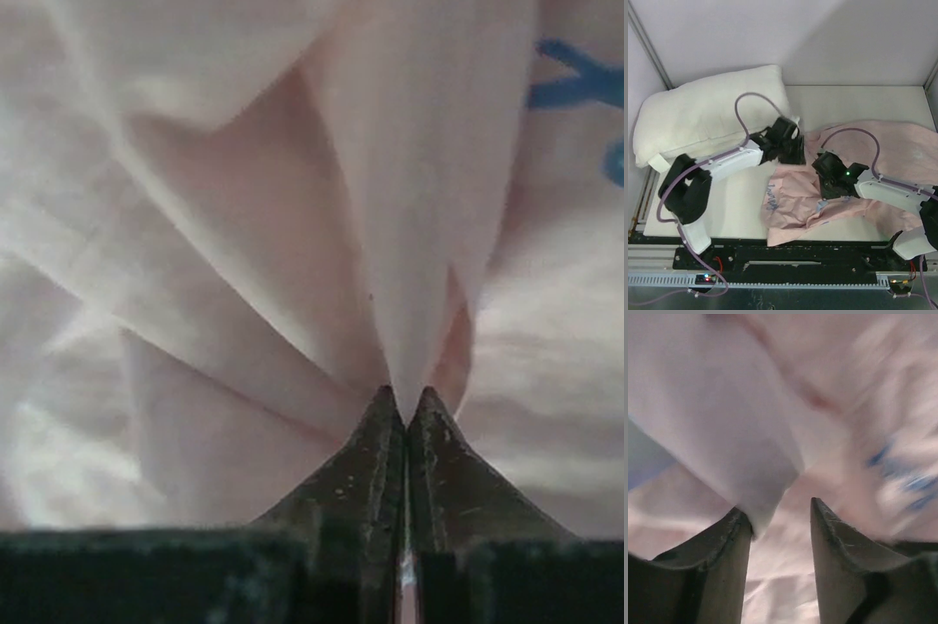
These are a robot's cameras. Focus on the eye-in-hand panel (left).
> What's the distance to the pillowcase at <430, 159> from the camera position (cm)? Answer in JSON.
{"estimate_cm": 14.0}
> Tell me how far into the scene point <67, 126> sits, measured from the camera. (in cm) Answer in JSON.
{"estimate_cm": 16.5}
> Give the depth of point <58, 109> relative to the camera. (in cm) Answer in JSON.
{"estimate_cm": 16.4}
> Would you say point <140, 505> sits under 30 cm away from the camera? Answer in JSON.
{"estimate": true}
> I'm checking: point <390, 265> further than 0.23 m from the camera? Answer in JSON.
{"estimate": false}
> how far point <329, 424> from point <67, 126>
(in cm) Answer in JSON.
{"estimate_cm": 8.6}
